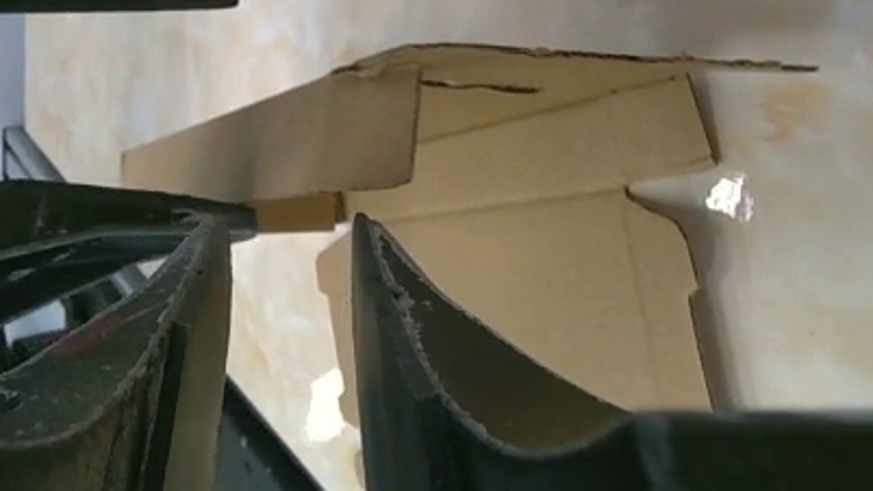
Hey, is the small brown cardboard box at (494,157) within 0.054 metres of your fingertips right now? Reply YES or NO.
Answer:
NO
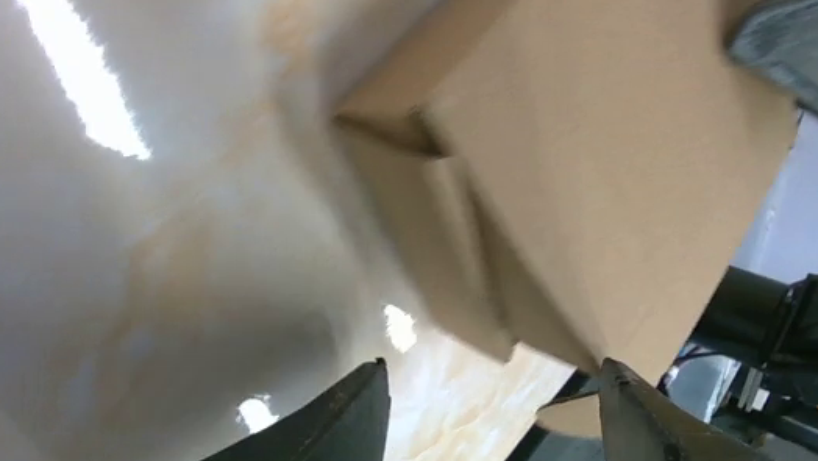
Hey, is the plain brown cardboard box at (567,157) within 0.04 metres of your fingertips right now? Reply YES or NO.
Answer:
NO
